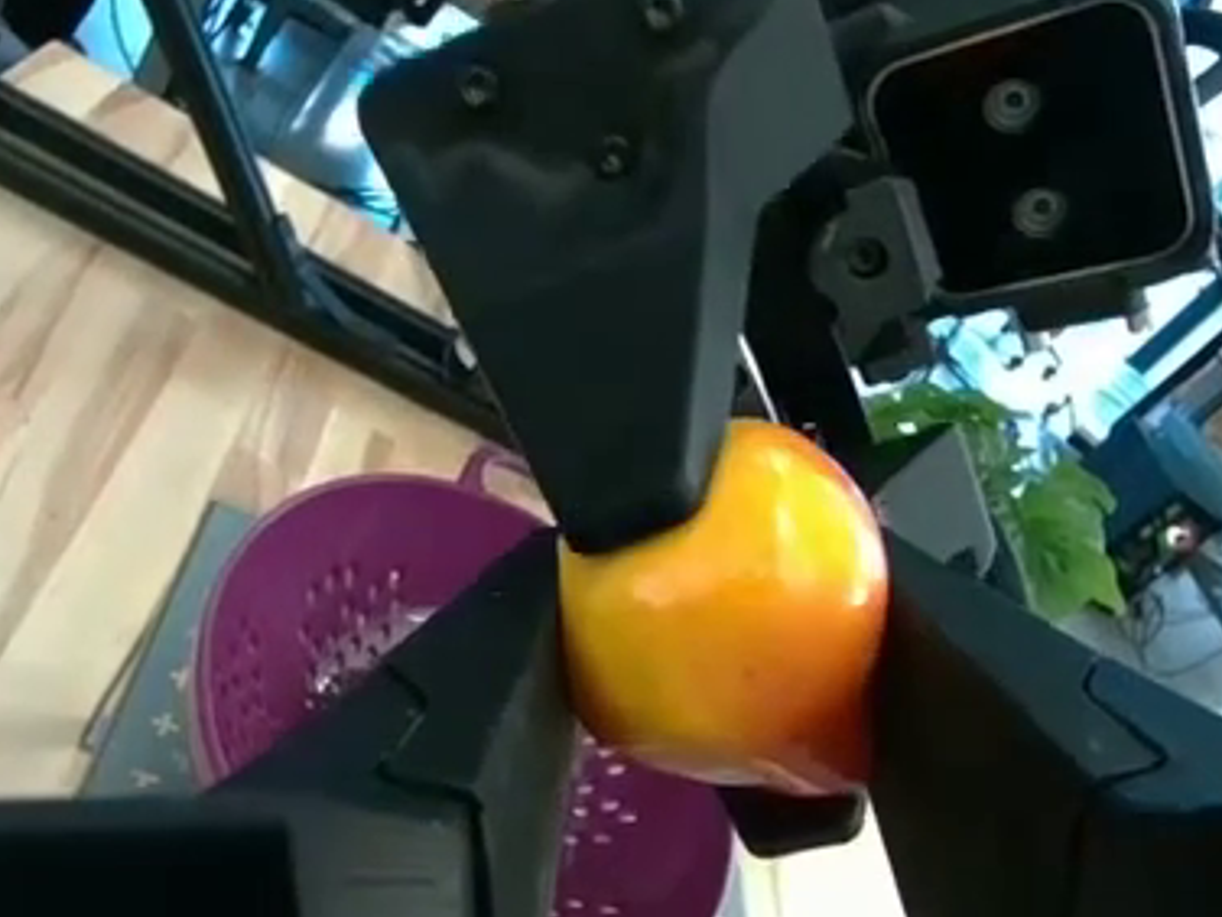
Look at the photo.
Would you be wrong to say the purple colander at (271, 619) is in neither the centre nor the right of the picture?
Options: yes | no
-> no
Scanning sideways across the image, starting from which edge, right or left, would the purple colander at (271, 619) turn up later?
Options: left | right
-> right
